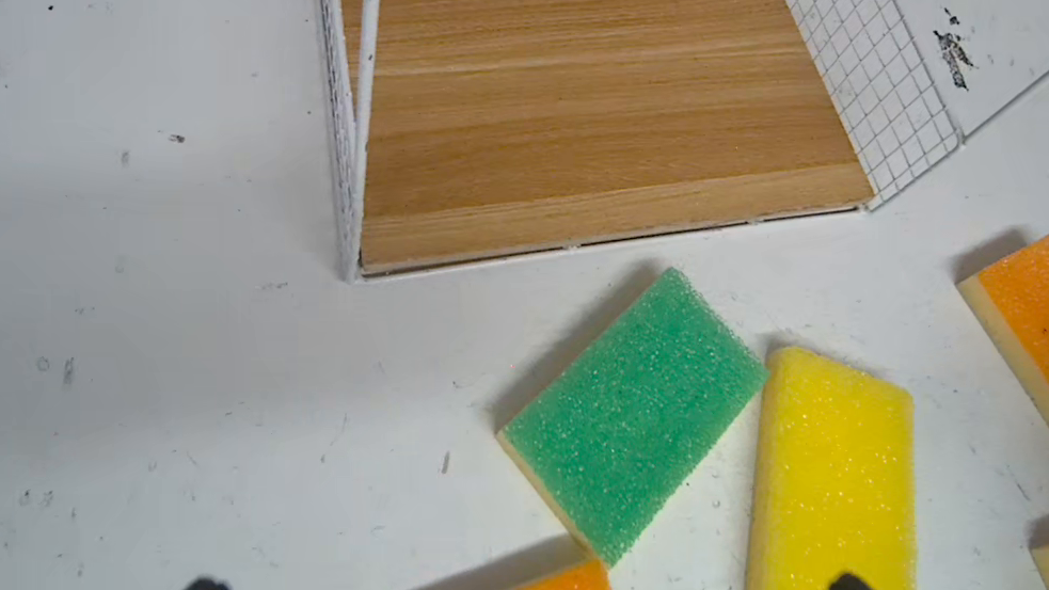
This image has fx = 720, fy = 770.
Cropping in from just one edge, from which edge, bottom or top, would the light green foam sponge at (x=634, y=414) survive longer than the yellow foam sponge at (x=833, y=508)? bottom
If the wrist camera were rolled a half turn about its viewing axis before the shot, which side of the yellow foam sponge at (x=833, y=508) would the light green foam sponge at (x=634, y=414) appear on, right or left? right
